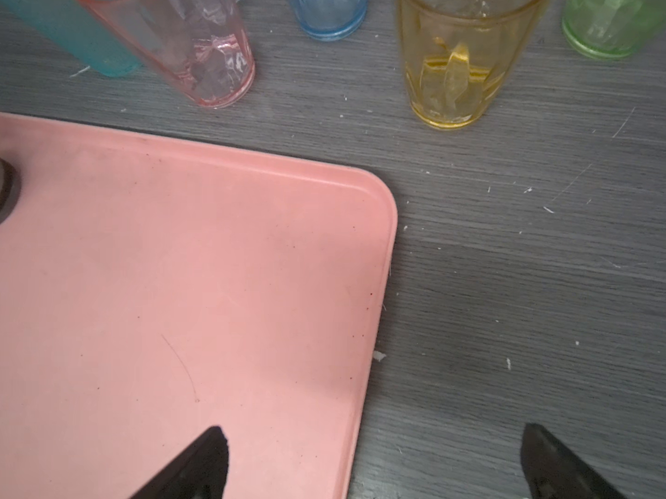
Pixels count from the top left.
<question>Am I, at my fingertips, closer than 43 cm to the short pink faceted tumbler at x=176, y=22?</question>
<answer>Yes</answer>
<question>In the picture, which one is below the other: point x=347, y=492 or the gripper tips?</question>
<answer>Point x=347, y=492</answer>
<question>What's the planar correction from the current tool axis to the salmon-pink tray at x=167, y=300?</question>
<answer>14.2 cm to the left, 3.1 cm down</answer>
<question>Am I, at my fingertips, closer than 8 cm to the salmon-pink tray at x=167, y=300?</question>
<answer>No</answer>
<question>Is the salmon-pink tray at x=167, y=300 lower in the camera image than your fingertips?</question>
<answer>No</answer>
